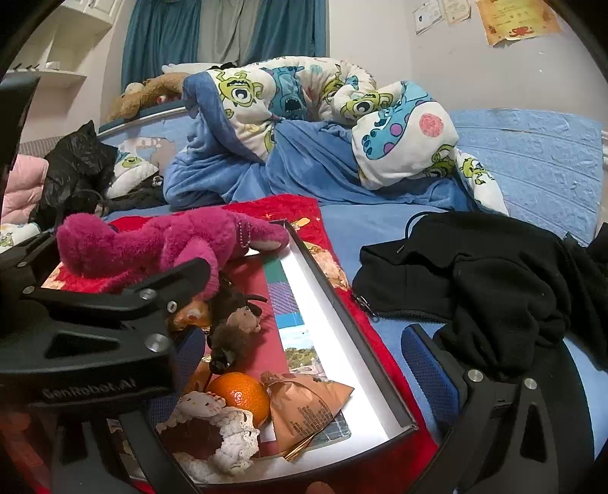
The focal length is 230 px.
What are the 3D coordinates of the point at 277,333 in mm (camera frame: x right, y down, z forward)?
(-20, 60, 180)

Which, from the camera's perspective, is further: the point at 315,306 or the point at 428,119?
the point at 428,119

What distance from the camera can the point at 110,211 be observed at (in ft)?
2.527

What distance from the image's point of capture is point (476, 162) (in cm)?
56.3

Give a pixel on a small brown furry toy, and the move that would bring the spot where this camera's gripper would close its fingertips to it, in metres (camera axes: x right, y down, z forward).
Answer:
(236, 331), offset (-0.046, 0.013, 0.019)

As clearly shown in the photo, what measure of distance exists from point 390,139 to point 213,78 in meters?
0.610

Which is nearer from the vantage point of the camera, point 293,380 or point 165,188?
point 293,380

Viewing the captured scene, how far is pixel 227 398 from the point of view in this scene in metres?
0.104

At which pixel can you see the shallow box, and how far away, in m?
[342, 323], 0.169 m

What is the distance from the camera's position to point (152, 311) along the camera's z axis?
0.224ft

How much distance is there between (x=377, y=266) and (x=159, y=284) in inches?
11.01

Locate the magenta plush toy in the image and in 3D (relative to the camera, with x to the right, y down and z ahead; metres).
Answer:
[163, 243], at (-0.103, -0.011, 0.151)

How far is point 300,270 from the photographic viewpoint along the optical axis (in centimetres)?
26.6

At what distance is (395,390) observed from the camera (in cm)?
10.3

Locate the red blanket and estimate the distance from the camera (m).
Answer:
(296,209), 0.535 m

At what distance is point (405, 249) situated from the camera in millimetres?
309

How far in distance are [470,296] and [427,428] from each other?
11.5 cm

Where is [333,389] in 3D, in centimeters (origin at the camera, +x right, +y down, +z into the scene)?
(1.9, 7.8, 12.4)

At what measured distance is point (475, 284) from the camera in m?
0.166

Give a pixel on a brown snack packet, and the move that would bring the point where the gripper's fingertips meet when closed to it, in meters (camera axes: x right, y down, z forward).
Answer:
(304, 403), offset (0.000, 0.043, -0.018)

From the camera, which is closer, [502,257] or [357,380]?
[357,380]

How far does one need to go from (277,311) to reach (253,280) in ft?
0.191

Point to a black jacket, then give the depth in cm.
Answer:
(475, 274), 17.7 cm
